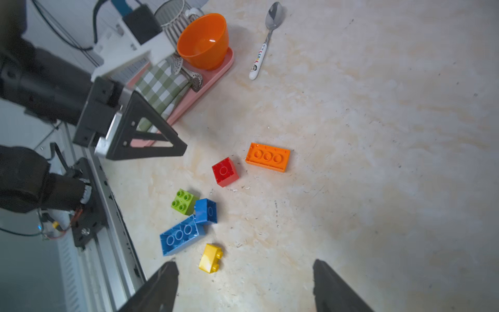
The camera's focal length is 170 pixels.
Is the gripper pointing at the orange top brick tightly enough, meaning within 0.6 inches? No.
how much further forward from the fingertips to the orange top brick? Around 7.3 inches forward.
